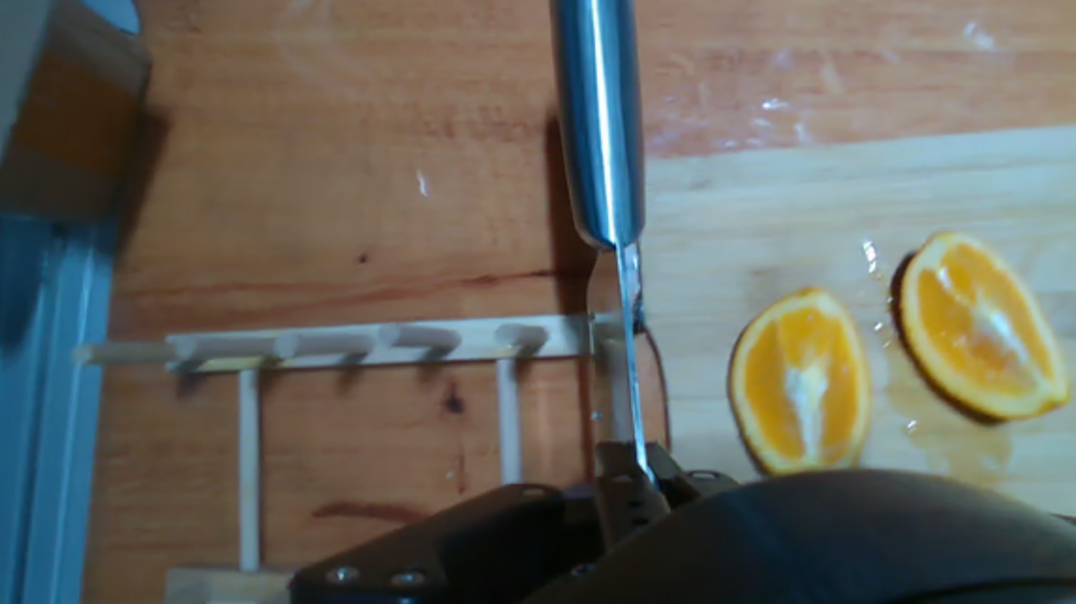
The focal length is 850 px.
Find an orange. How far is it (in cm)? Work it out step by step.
Pixel: (983, 342)
Opposite edges: (923, 247), (1030, 414)
Apparent size = √((1030 − 923)² + (414 − 247)²) = 198 px
Real size ≈ 7.5 cm
Depth = focal length × real size / apparent size = 850 × 7.5 / 198 = 32.2 cm
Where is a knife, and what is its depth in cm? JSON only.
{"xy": [611, 220], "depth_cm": 21.3}
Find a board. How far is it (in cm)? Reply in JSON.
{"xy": [772, 222], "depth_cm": 38.3}
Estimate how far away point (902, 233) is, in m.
0.372
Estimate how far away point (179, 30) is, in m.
0.467
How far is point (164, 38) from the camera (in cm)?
46.9
